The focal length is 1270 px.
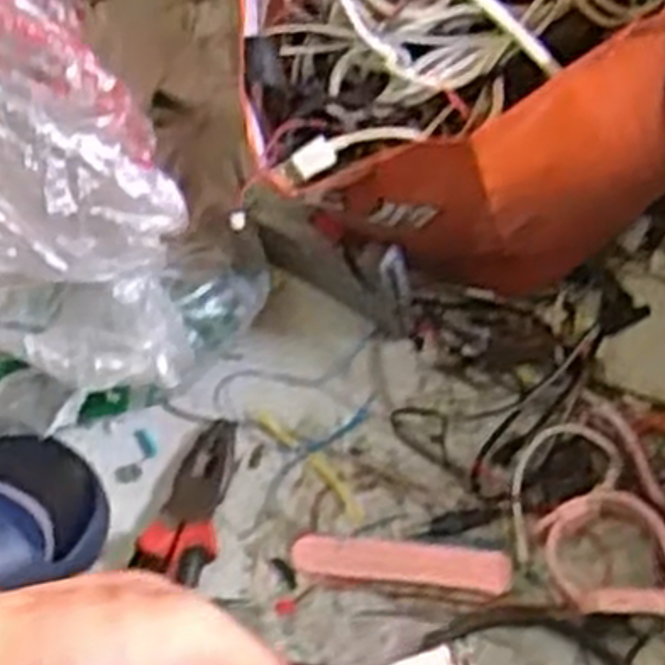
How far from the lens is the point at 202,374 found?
749 mm

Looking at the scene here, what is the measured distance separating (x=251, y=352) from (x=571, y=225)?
20.3 cm

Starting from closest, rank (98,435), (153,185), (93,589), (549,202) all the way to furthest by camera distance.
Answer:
(93,589) < (153,185) < (549,202) < (98,435)

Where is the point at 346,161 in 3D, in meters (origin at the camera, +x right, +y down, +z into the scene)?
(0.006, -0.079, 0.586)

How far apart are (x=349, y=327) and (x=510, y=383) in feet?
0.335

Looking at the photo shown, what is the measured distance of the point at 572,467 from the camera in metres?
0.723

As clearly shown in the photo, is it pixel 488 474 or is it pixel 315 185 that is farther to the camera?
pixel 488 474

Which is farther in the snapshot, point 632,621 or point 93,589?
point 632,621

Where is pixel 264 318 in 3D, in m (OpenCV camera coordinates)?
(-0.041, -0.008, 0.773)

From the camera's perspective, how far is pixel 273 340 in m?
0.770

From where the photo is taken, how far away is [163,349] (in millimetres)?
610

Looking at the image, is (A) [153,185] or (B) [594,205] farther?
(B) [594,205]

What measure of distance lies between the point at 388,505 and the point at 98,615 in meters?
0.396

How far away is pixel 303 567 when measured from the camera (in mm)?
703

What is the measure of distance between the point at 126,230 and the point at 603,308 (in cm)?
32.9

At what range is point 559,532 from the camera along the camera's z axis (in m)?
0.715

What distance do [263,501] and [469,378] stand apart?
0.142 m

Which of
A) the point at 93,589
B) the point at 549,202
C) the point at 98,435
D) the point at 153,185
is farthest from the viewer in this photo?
the point at 98,435

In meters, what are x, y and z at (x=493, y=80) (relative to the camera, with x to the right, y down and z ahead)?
(0.083, -0.130, 0.650)

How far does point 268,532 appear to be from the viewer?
71.6 cm

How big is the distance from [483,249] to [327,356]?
12.0 centimetres

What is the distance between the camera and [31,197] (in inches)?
21.57

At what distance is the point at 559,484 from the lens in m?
0.722
